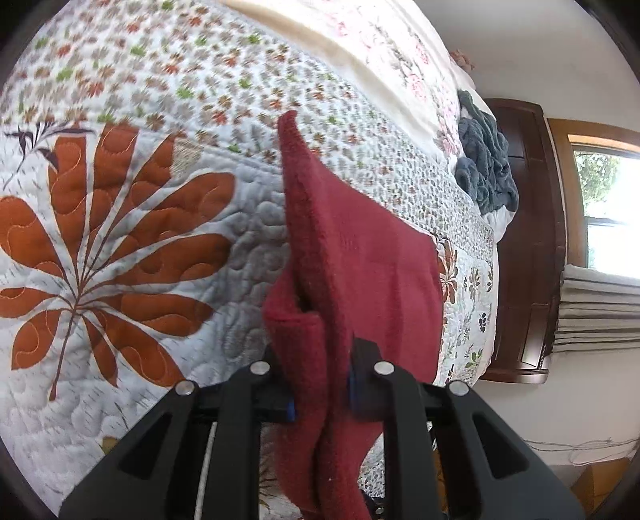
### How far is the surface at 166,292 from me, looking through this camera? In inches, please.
4.8 in

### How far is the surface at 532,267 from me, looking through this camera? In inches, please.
39.1 in

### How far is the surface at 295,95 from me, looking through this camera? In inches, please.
7.6 in

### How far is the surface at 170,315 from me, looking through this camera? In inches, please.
4.9 in

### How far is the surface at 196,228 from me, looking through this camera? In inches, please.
5.4 in

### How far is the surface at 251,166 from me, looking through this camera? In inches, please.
6.6 in

